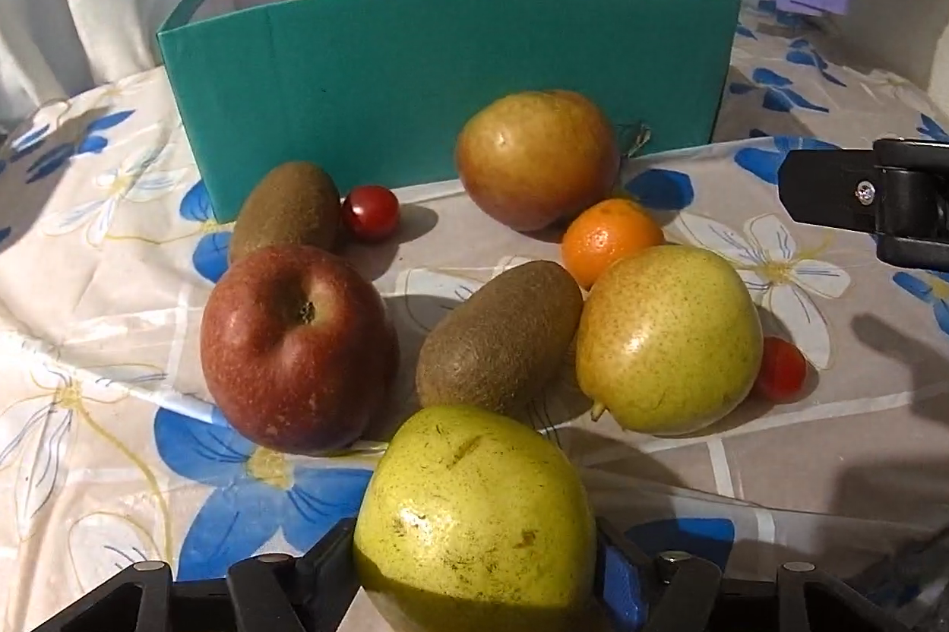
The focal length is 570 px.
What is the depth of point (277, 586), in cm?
8.9
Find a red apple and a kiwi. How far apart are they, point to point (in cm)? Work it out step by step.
Red apple: pixel (298, 340), depth ~ 15.7 cm
Kiwi: pixel (497, 350), depth ~ 17.0 cm
Difference in the image plane ~ 5.7 cm
Depth difference = 17.0 - 15.7 = 1.3 cm
Distance = sqrt(difference in the image plane**2 + depth difference**2) = sqrt(5.7**2 + 1.3**2) = 5.8 cm
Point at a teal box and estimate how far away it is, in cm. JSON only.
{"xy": [353, 55], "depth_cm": 21.2}
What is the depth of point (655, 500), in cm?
17.4
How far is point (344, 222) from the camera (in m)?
0.241
